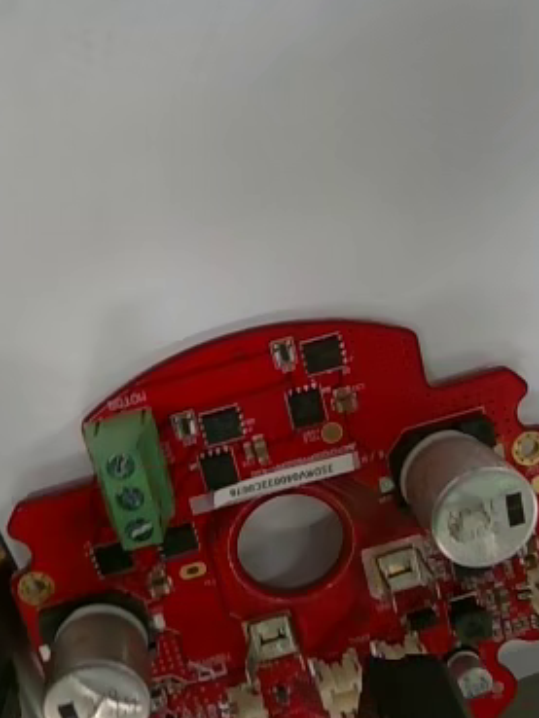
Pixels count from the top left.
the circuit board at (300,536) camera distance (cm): 13.2
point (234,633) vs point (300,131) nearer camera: point (300,131)
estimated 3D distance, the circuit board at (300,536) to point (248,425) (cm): 2.4
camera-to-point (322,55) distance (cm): 10.5
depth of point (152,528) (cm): 11.5
